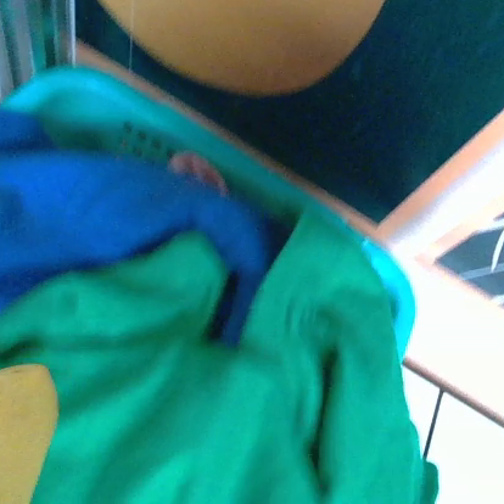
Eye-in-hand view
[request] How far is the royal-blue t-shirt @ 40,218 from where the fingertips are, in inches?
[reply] I estimate 5.5 inches.
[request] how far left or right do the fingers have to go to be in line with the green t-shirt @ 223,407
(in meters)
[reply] Something like 0.022 meters left.
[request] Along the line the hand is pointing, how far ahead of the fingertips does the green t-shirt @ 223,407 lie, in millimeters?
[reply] The green t-shirt @ 223,407: 52 millimeters.
